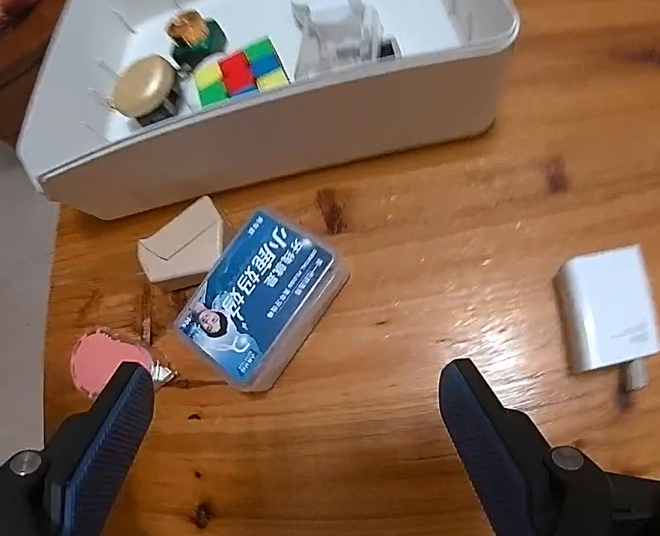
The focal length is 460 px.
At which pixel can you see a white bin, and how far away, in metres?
[351, 122], 0.223 metres

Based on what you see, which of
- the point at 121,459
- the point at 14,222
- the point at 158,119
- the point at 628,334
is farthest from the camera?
the point at 14,222

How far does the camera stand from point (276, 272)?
223 mm

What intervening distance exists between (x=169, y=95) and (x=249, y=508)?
0.926 feet

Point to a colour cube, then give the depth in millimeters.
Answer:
(238, 69), 244 millimeters

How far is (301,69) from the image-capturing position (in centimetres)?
25.9

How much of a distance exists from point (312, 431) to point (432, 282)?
99mm

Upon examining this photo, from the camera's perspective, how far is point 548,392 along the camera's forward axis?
0.664 ft

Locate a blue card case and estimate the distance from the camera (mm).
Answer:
(261,304), 220 mm

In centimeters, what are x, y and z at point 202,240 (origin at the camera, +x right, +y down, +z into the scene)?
(-7.2, -1.5, 25.1)

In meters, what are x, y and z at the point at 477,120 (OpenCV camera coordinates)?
(0.082, -0.080, 0.232)

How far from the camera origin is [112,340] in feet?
0.84

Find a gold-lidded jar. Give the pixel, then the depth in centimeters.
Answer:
(142,86), 28.6 centimeters

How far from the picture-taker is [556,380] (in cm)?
20.3

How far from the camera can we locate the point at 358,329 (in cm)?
23.7

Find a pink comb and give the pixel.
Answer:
(106, 363)

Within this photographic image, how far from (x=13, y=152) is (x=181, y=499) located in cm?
170.4

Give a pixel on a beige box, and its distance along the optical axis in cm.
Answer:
[184, 252], 25.1 cm

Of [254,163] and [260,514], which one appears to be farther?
[254,163]

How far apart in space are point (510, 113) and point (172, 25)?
0.820ft

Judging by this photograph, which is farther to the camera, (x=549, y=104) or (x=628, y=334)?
(x=549, y=104)

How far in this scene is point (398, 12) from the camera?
0.29 meters

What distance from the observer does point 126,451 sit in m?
0.09
